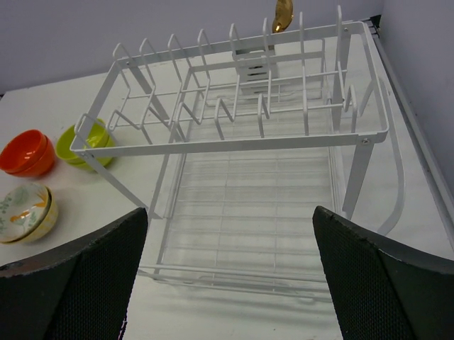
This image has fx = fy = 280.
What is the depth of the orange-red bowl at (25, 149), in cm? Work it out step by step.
Physical span ~ 11.2 cm
Opposite edges: (4, 170), (41, 133)
Span in the image = sqrt((41 - 4)**2 + (170 - 133)**2) = 52 px
Distance = focal length * physical span / span in the image = 280 * 11.2 / 52 = 60.3 cm
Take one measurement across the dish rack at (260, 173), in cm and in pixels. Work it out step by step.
Physical span ~ 35.2 cm
Opposite edges: (217, 43), (259, 292)
Span in the image = sqrt((259 - 217)**2 + (292 - 43)**2) = 253 px
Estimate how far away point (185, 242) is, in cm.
47.4
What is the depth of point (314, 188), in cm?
47.1
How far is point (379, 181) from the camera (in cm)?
45.0
